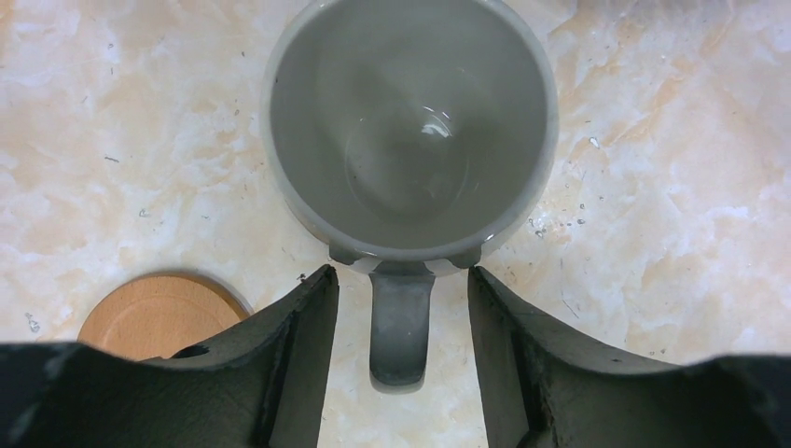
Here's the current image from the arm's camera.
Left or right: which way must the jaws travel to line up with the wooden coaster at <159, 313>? left
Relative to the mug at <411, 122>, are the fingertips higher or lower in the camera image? Lower.
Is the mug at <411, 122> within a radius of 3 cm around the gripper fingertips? No.
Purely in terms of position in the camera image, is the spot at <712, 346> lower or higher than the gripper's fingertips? Lower.
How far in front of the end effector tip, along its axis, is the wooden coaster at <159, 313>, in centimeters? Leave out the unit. 1.1
